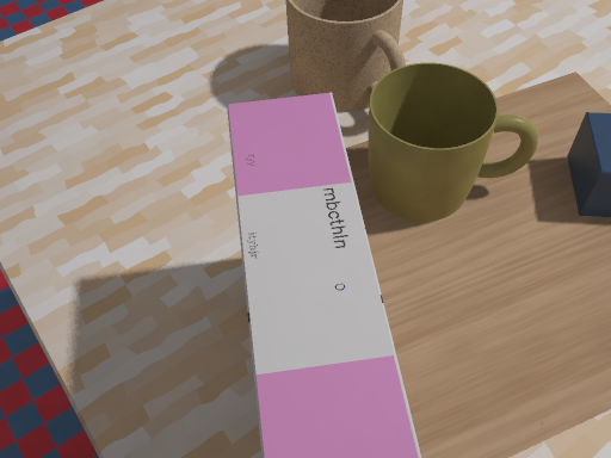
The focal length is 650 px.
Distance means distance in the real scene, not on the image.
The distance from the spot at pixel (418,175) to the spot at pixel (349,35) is 0.11 meters.
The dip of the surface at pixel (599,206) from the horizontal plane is 90 degrees.
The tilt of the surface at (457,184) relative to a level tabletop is 86 degrees.
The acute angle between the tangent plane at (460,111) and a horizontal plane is 87 degrees.
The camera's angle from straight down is 37 degrees.
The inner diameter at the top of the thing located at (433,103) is 0.07 meters.
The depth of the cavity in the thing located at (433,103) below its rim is 0.07 meters.
